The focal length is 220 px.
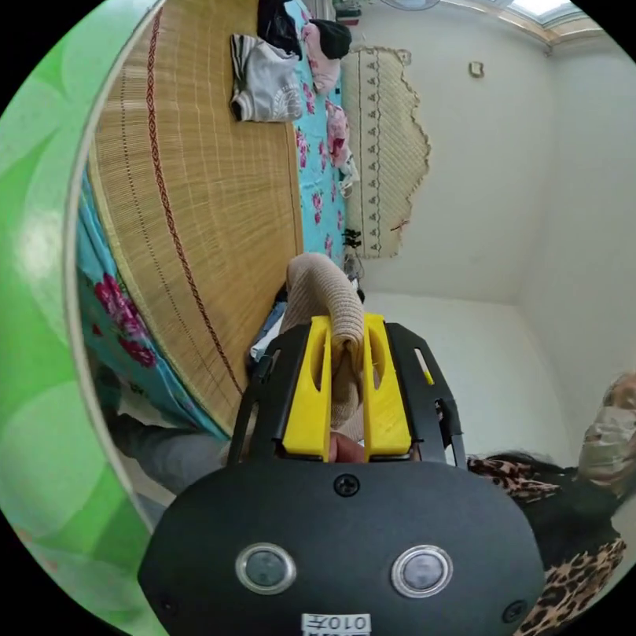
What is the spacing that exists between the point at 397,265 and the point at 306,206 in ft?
6.086

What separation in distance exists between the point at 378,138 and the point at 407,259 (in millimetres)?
1475

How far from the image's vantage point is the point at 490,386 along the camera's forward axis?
170.9 centimetres

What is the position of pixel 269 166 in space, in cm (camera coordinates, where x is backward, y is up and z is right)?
(-74.9, 59.6, -20.4)

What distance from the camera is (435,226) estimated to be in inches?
89.04

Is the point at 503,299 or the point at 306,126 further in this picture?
the point at 503,299

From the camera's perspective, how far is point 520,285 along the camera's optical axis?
238.2 cm

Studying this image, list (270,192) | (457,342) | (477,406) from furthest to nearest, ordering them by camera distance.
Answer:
(457,342) > (477,406) > (270,192)

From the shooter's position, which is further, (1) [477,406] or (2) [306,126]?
(1) [477,406]

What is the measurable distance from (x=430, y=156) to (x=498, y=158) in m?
0.882

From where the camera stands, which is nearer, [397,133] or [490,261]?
[397,133]

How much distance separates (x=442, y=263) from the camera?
253.1cm

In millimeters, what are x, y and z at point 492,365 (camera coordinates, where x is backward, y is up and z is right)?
(-1873, -523, 1852)

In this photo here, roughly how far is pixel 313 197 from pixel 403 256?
1.725 metres

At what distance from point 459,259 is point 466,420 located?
6.496 feet

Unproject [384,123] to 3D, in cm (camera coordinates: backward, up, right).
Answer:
(-166.2, 198.2, 63.3)

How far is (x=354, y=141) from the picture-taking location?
181.3cm

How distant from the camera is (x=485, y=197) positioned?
190.1 centimetres

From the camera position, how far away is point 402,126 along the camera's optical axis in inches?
64.81

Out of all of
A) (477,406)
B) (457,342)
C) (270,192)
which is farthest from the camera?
(457,342)

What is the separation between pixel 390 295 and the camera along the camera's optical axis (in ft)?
9.935

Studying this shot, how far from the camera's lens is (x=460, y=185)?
191.1 cm

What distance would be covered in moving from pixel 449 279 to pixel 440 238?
61.5 centimetres
